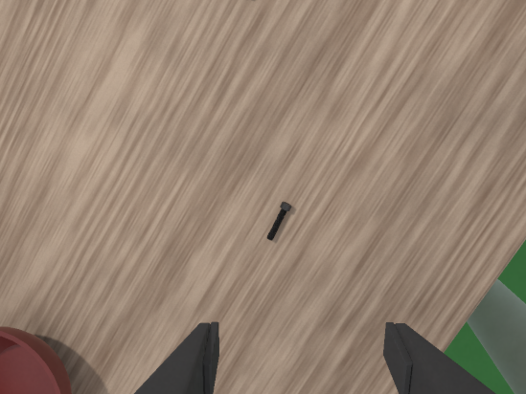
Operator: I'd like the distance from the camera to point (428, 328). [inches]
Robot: The distance from the camera to point (428, 328) is 9.8 in.
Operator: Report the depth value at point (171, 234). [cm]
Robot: The depth of point (171, 234) is 27.2 cm.
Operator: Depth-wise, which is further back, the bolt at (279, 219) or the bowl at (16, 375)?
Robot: Ranking the bolt at (279, 219) and the bowl at (16, 375) by depth, the farther comes out as the bowl.
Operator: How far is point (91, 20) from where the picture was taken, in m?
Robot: The range from the camera to point (91, 20) is 0.267 m.
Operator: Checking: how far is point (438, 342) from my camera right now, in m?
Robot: Point (438, 342) lies at roughly 0.249 m from the camera.
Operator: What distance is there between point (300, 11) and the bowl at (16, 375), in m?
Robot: The bowl at (16, 375) lies at a distance from point (300, 11) of about 0.287 m.
